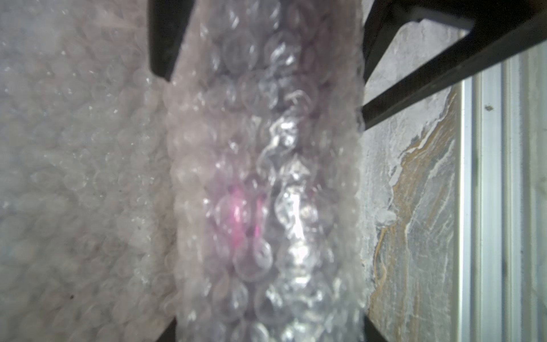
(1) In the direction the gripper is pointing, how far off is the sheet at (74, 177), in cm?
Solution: approx. 1.7 cm
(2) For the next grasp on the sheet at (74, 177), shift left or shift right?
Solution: left
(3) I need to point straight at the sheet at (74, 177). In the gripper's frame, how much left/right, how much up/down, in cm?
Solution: left: 9.0 cm, up: 4.7 cm
